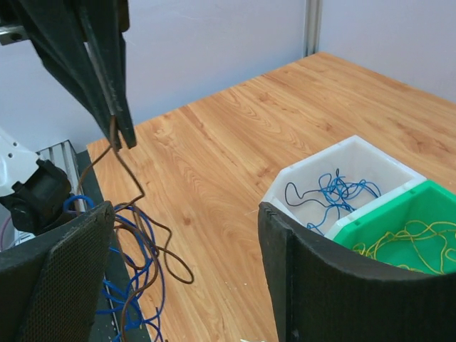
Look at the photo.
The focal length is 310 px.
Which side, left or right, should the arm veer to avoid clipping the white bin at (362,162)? Left
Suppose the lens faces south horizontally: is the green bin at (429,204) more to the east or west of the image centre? West
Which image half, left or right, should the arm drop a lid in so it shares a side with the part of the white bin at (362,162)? Right
